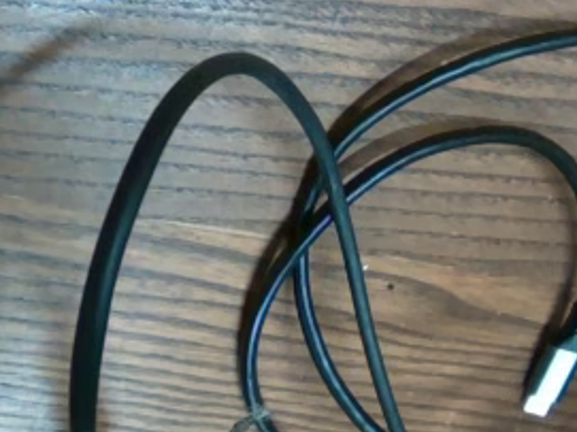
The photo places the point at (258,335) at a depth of 19.2 cm.
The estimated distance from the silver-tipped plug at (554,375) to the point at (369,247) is 9.1 cm.
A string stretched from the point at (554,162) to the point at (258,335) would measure 9.9 cm.
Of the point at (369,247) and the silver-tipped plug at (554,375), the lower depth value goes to the point at (369,247).
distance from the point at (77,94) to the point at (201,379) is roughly 8.8 cm
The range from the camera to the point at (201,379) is 19.5 cm.
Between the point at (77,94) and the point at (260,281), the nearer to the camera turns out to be the point at (77,94).
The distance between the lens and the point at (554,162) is 21.6 cm.
